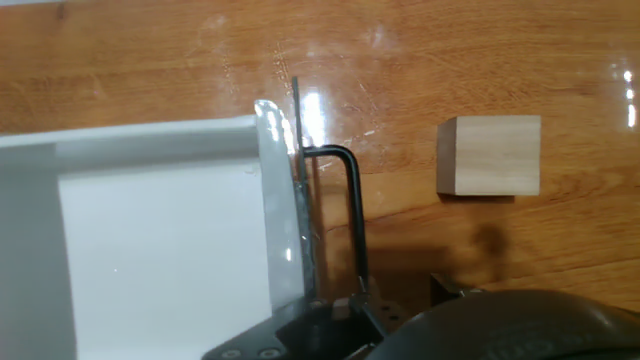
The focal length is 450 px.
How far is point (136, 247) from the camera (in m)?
0.278
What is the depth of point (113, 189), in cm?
27.8
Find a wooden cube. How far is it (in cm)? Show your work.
Position in the image: (487, 144)
Edges: (437, 156), (539, 156)
Size in the image = 539 − 437 = 102 px
Physical size ≈ 7.5 cm
Distance from the camera = focal length × physical size ÷ size in the image = 450 × 7.5 ÷ 102 = 33.1 cm
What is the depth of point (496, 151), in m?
0.328
